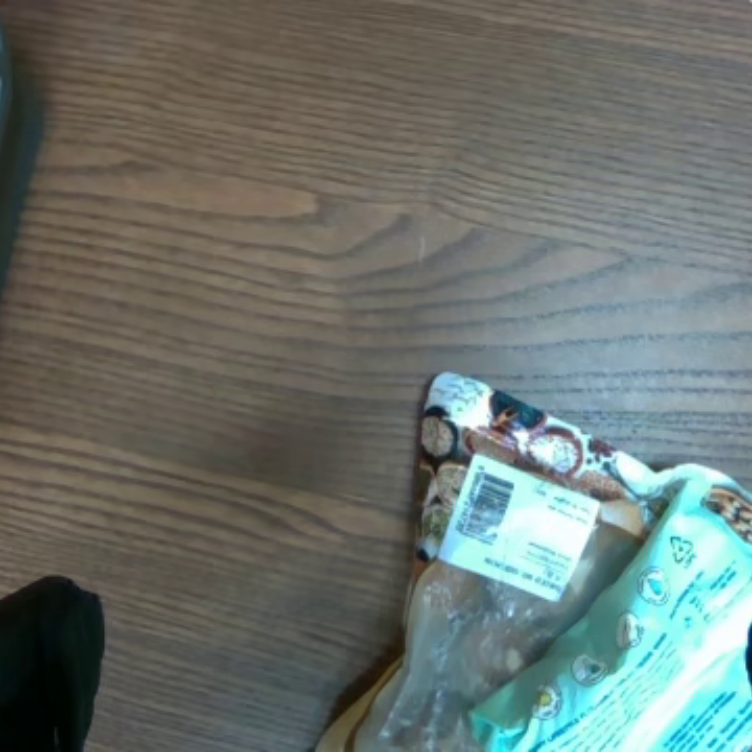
Prompt: Before grasping the teal packet at x=633, y=686, what lateral and vertical alignment move is needed, in inches? No need to be exact. Use signs: + is left and up.
Response: -3, -5

Prompt: How far must the end effector move forward until its tips are level with the teal packet at x=633, y=686, in inches? No need to be exact.
Response: 3

